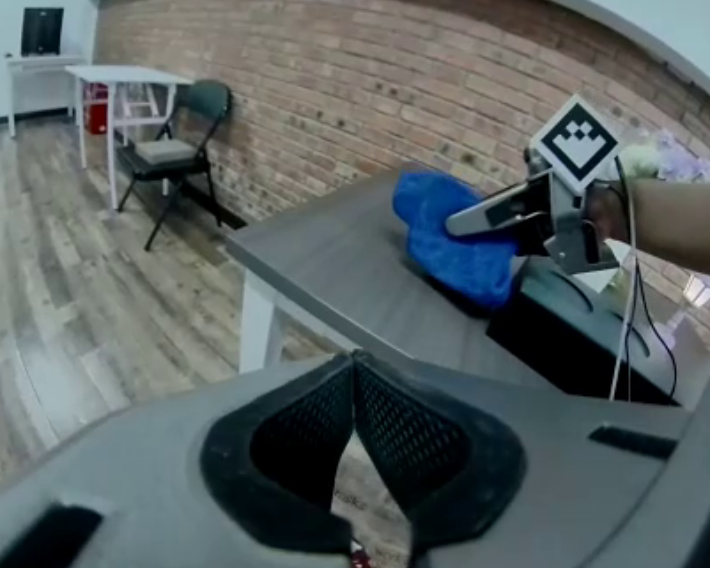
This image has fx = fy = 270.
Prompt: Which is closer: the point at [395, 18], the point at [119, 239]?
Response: The point at [395, 18]

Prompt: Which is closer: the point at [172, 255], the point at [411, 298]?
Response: The point at [411, 298]

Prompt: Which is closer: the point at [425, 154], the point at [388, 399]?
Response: The point at [388, 399]

